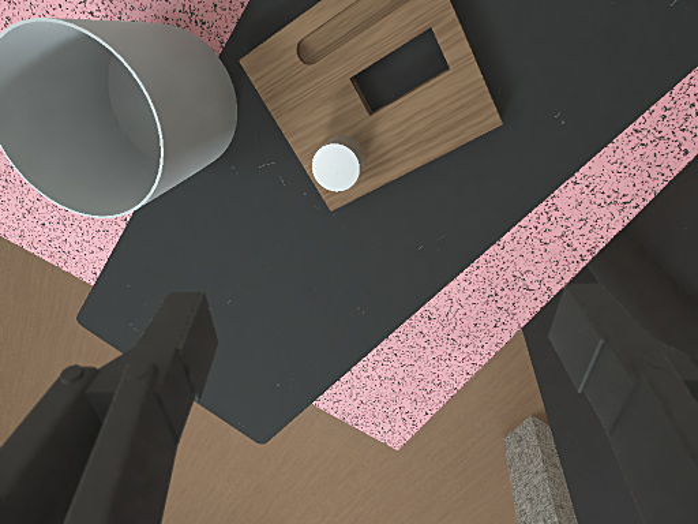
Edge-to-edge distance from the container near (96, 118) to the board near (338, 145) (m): 0.019 m
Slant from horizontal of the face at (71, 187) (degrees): 90°
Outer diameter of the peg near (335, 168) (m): 0.035 m
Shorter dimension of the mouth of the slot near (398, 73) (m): 0.030 m
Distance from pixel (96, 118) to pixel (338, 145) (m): 0.204 m
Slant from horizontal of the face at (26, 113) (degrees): 90°
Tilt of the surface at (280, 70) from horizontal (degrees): 0°
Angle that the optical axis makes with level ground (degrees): 61°
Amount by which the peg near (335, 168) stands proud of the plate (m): 0.027 m
